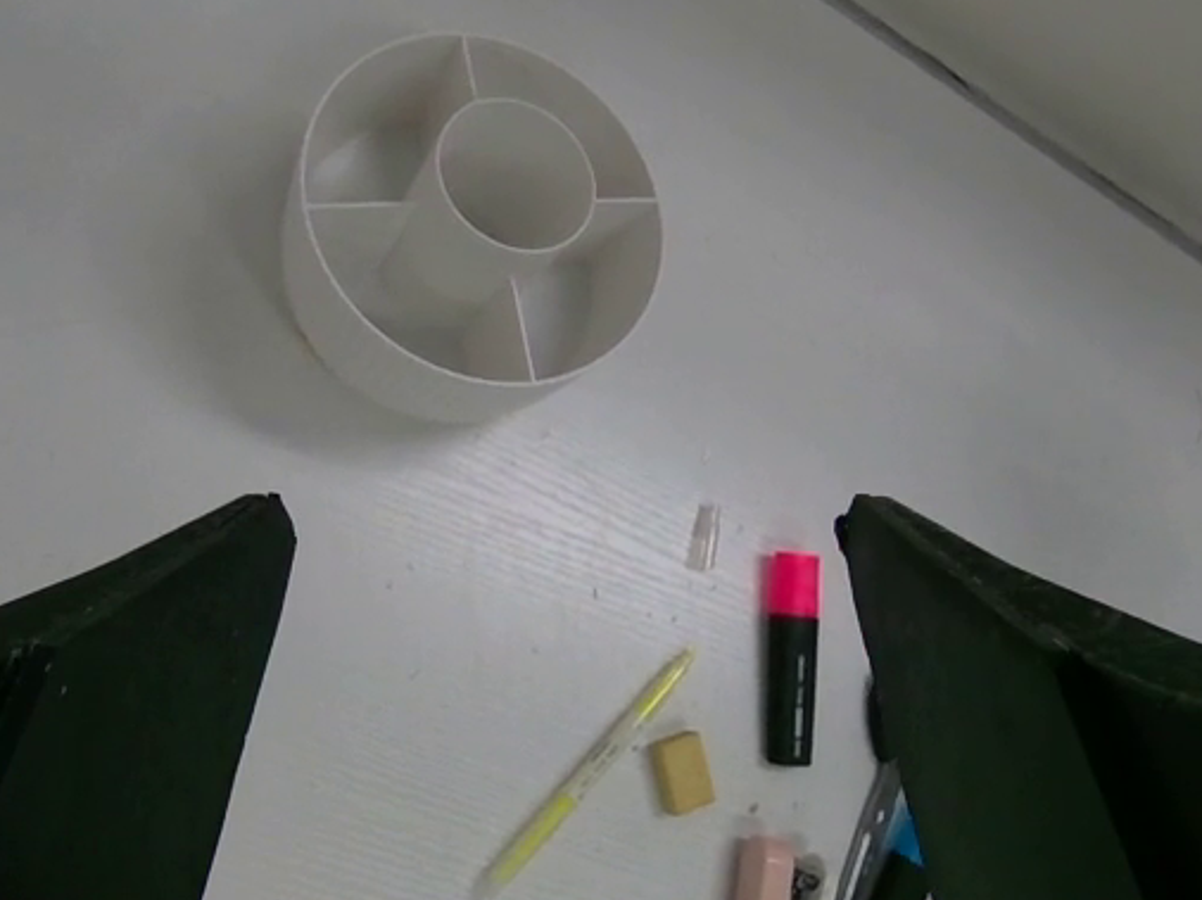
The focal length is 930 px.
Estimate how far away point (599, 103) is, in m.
0.392
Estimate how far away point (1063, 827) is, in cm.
8.1
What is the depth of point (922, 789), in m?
0.116
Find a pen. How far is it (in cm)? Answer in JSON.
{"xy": [621, 737], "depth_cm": 42.6}
